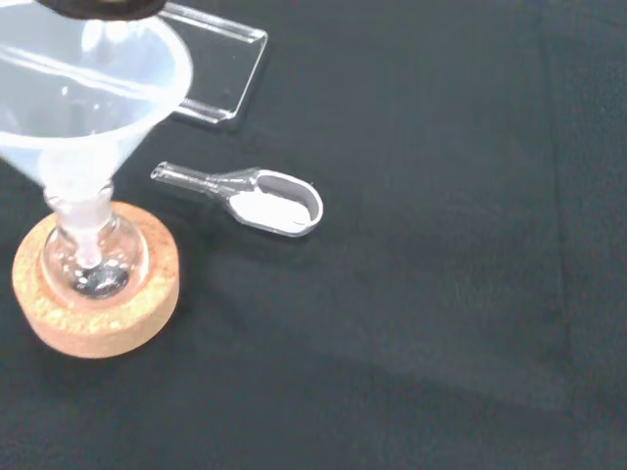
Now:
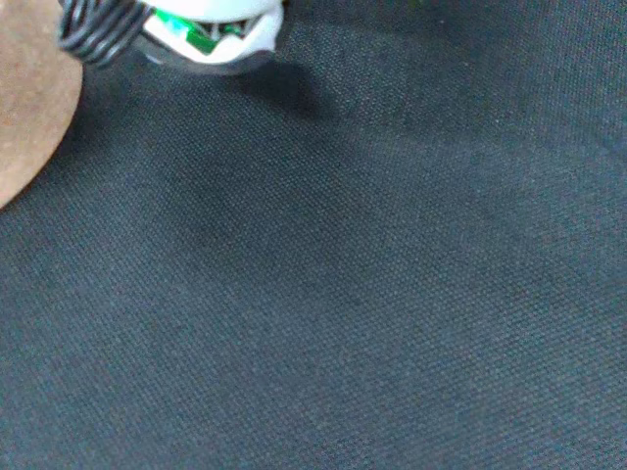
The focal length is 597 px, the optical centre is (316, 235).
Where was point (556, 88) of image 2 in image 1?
[346, 296]
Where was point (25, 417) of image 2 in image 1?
[178, 407]
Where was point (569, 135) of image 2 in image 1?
[348, 313]
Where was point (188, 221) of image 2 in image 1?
[224, 341]
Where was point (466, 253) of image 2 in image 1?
[316, 353]
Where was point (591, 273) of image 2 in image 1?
[351, 360]
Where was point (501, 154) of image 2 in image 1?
[327, 319]
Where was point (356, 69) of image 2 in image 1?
[279, 283]
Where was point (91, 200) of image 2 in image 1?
[187, 332]
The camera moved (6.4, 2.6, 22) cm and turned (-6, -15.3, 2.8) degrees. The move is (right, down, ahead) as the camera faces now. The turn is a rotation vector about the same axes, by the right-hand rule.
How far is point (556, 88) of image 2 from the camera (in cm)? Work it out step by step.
In image 1: (346, 296)
Lens distortion: small
Without the rotation = (346, 296) rotated by (6, 15.3, -2.8) degrees = (513, 229)
Disparity in y = 229 - 88 = 141 px
Pixels from centre = 229 - 235 = -6 px
Depth = (focal length * move down - pixels from centre * move ahead) / disparity = (597 * 2.6 - (-6) * 22) / 141 = (1552.2 - (-132)) / 141 = 1684.2 / 141 = 11.9 cm
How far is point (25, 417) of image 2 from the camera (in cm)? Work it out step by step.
In image 1: (178, 407)
Lens distortion: small
Without the rotation = (178, 407) rotated by (6, 15.3, -2.8) degrees = (348, 340)
Disparity in x = 348 - 25 = 323 px
Pixels from centre = 348 - 316 = 32 px
Depth = (focal length * move right - pixels from centre * move ahead) / disparity = (597 * 6.4 - 32 * 22) / 323 = (3820.8 - 704) / 323 = 3116.8 / 323 = 9.6 cm
